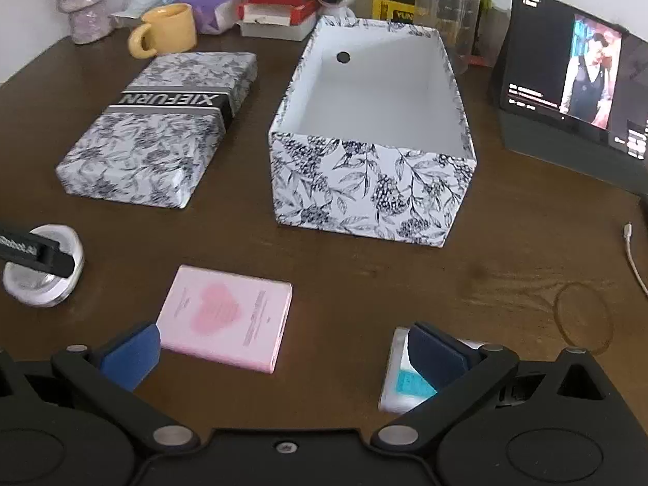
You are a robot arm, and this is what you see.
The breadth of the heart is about 3.9 cm.
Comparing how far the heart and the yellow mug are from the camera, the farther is the yellow mug.
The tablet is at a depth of 40.0 cm.
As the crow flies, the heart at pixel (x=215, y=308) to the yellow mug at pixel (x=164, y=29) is 51.7 cm.
